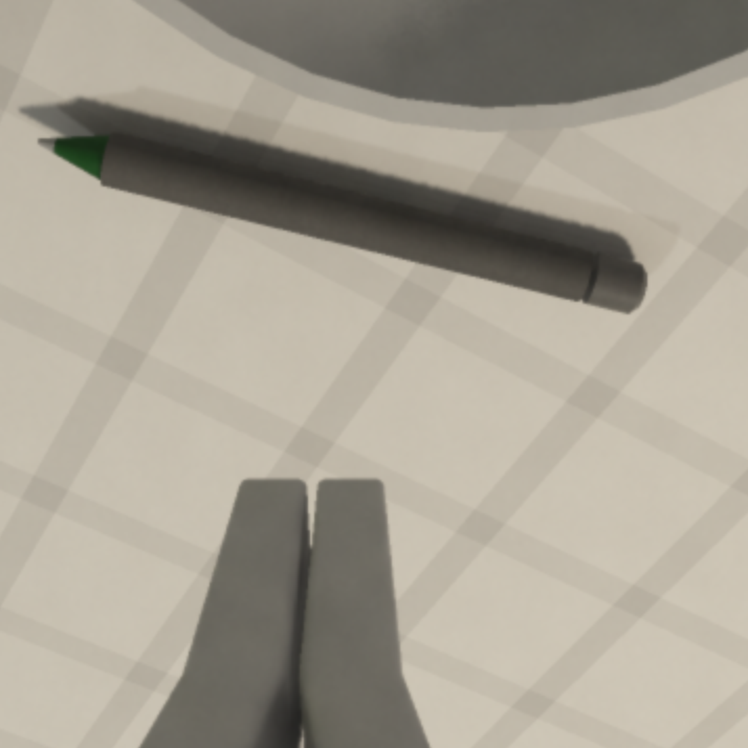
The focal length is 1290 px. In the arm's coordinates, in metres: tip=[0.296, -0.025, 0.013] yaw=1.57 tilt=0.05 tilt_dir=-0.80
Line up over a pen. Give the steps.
Pen: at (355, 218)
Where the gripper would land: (357, 245)
Error right in the image ≈ 0.000 m
Error up in the image ≈ 0.004 m
Image right, in the arm's axes = (cos(yaw), sin(yaw)) = (cos(1.57), sin(1.57)) = (0.001, 1.000)
Image up, in the arm's axes = (-sin(yaw), cos(yaw)) = (-1.000, 0.001)
Move = error right · image right + error up · image up = 0.000 · (0.001, 1.000) + 0.004 · (-1.000, 0.001) = (-0.004, 0.000) m
New position = tip + move = (0.296, -0.025) + (-0.004, 0.000) = (0.292, -0.025) m
Length of the move = √((-0.004)² + 0.000²) = 0.004 m
Lined up to begin with (within 0.02 m)? 0.004 < 0.02, so yes
